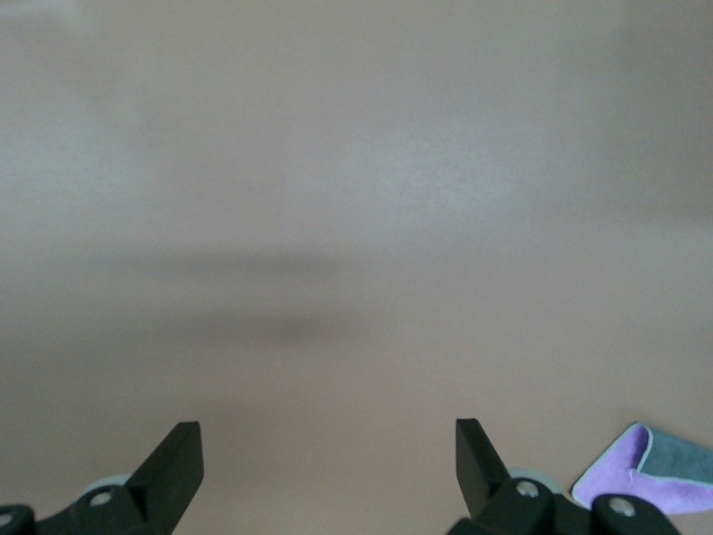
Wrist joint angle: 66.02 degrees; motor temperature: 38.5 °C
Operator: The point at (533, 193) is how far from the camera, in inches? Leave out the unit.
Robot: 23
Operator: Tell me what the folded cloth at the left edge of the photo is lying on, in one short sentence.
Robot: The folded cloth is near the right edge, not the left, and it is lying on a smooth beige surface.
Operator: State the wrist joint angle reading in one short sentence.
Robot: The wrist joint angle is 66.02 degrees.
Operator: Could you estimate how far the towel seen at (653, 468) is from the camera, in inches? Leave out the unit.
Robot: 24
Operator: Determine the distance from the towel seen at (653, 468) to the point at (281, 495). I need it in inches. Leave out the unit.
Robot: 21
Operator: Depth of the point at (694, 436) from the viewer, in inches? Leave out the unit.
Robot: 25
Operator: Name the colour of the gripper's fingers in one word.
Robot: Black
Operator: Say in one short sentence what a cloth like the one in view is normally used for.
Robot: It is normally used for wiping and drying surfaces.
